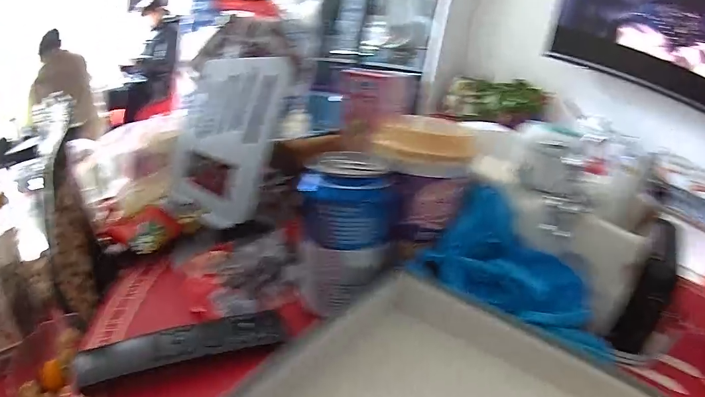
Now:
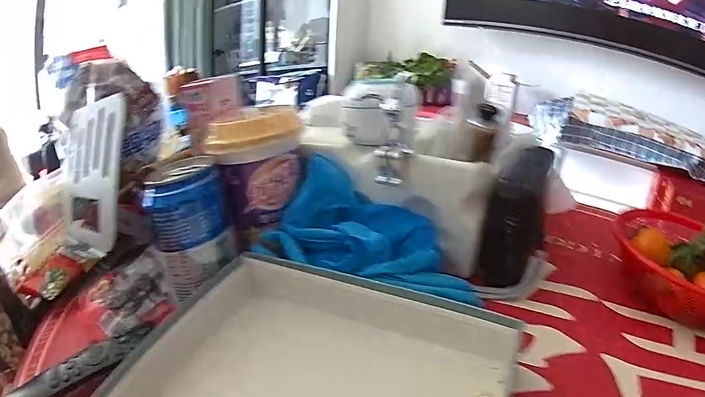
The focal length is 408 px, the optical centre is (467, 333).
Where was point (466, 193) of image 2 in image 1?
[626, 263]
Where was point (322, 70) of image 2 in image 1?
[418, 75]
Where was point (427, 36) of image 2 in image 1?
[525, 64]
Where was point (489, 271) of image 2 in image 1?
[619, 336]
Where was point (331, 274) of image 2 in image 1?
[494, 312]
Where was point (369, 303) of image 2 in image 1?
[527, 349]
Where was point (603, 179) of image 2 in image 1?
hidden
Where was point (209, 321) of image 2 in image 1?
[355, 331]
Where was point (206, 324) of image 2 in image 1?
[352, 334]
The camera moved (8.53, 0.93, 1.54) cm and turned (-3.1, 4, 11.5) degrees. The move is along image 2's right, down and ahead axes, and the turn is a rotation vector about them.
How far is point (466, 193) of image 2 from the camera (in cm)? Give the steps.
In image 1: (626, 263)
Lens distortion: too large to triangulate
Depth by eye ≈ 28.1 cm
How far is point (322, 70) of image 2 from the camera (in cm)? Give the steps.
In image 1: (418, 75)
Lens distortion: too large to triangulate
Depth by eye ≈ 154.7 cm
